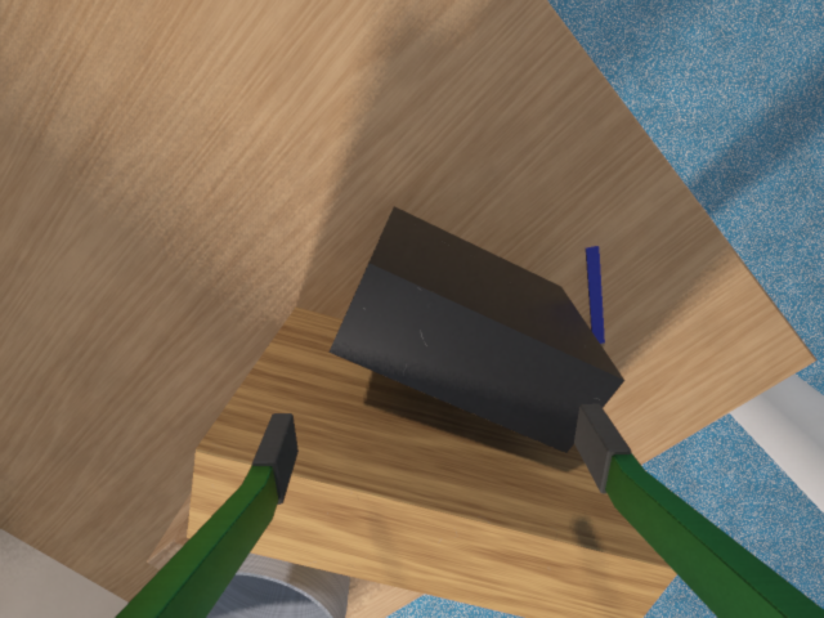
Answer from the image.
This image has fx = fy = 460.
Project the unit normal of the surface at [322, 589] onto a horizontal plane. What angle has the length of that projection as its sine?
89 deg.
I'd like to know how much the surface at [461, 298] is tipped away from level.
89 deg.
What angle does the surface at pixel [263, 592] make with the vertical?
13 deg.
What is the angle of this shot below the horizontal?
66 deg.
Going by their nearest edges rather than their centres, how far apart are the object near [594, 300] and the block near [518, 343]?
0.020 m.
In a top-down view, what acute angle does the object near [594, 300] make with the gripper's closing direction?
78 deg.
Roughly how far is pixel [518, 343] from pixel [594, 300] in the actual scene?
0.158 m.
